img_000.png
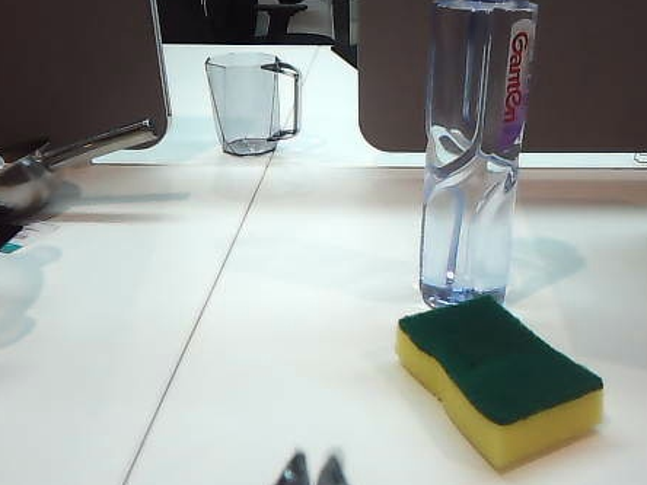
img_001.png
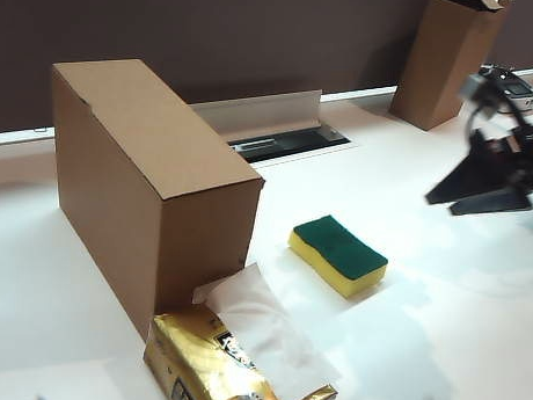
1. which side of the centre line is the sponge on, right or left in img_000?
Right
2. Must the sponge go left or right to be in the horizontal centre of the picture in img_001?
Left
